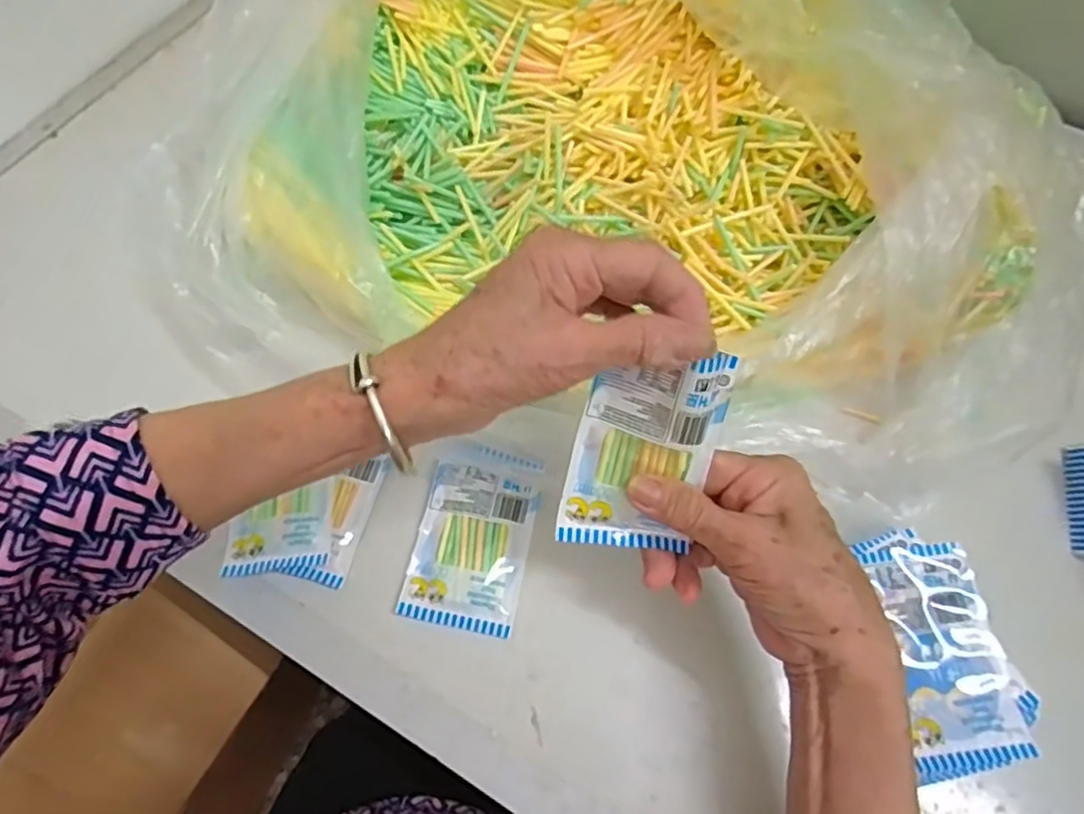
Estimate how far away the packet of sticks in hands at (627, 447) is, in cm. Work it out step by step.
Endpoints: (716, 352), (664, 550)
Actual size ≈ 9.2 cm
Size in pixels = √((716 − 664)² + (550 − 352)²) = 205 px
Focal length ≈ 660 px
Distance from the camera = focal length × actual size / size in pixels = 660 × 9.2 / 205 = 29.6 cm
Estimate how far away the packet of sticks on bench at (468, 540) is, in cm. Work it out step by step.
Endpoints: (495, 448), (449, 627)
Actual size ≈ 10.8 cm
Size in pixels = √((495 − 449)² + (627 − 448)²) = 185 px
Distance from the camera = focal length × actual size / size in pixels = 660 × 10.8 / 185 = 38.5 cm
